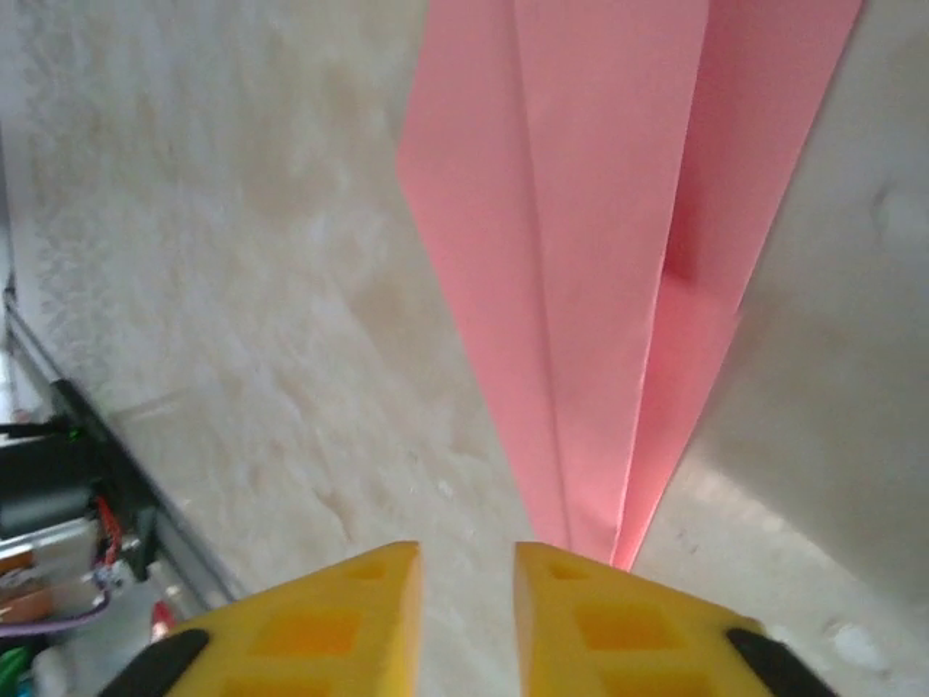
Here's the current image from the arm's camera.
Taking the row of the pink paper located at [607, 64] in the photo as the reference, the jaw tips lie below it.
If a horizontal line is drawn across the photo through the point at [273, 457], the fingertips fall below it.
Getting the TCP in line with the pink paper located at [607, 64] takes 3 centimeters to the right and 8 centimeters up.
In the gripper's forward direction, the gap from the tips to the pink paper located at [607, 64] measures 6 centimeters.
